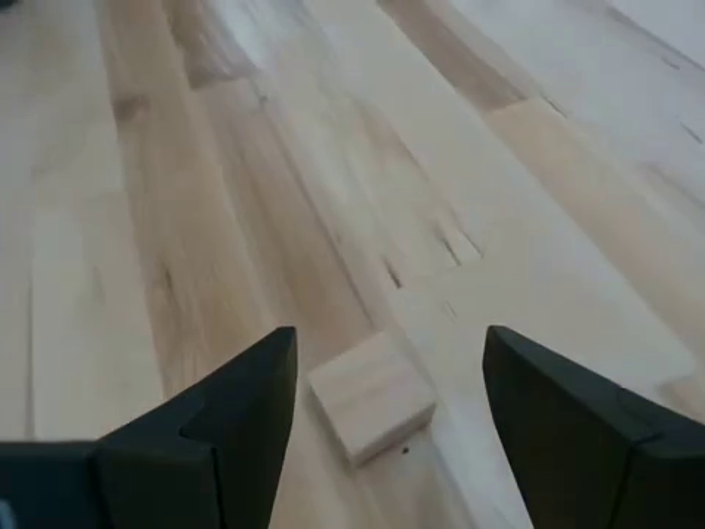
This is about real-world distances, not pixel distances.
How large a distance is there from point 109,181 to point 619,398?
8.99 inches

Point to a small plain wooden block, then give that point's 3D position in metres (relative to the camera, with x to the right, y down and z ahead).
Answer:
[372,396], at (0.006, 0.041, 0.148)

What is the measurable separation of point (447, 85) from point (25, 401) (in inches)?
9.48

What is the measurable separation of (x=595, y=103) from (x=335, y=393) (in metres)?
0.21

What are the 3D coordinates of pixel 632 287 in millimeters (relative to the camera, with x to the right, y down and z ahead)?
(108, 9, 184)

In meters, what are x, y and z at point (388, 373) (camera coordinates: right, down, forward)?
(0.011, 0.035, 0.152)

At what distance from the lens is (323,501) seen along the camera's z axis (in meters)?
0.14

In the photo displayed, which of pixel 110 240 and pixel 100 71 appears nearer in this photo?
pixel 110 240

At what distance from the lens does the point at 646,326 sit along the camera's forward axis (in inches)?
6.88

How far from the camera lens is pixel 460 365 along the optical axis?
16.8cm

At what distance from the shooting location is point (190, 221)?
21.0 cm

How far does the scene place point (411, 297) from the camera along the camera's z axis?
185 millimetres

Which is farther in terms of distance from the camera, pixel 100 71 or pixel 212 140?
pixel 100 71

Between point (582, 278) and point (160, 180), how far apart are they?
190 mm

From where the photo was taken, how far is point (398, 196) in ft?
0.71

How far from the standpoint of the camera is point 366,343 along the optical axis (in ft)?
0.52

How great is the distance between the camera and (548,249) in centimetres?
19.6

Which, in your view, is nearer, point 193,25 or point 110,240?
point 110,240
